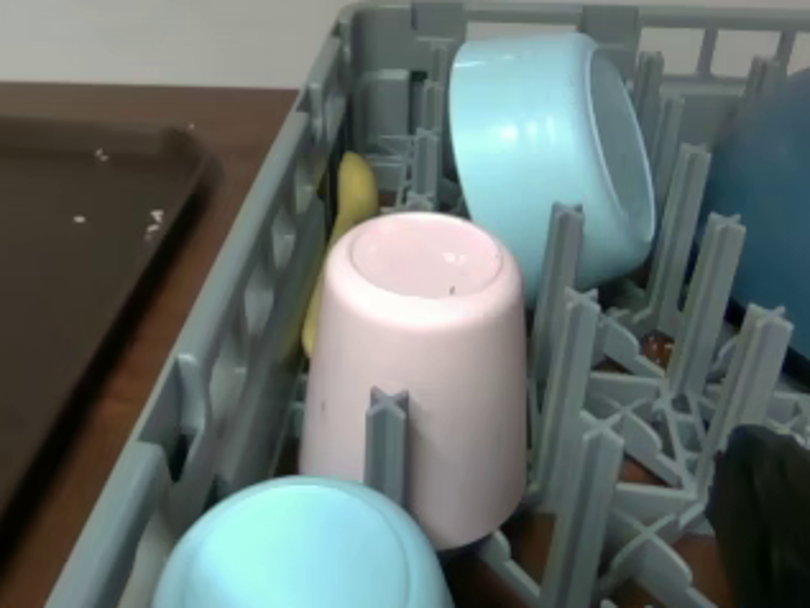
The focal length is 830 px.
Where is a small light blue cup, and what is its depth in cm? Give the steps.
Location: (300, 578)
Endpoints: (164, 570), (440, 570)
Apparent size = 440 - 164 = 276 px
Real size ≈ 5.3 cm
Distance from the camera = focal length · real size / apparent size = 830 · 5.3 / 276 = 15.9 cm
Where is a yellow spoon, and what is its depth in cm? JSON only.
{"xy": [356, 180], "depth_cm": 42.1}
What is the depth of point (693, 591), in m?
0.245
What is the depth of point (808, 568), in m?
0.073
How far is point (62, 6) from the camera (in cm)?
62.9
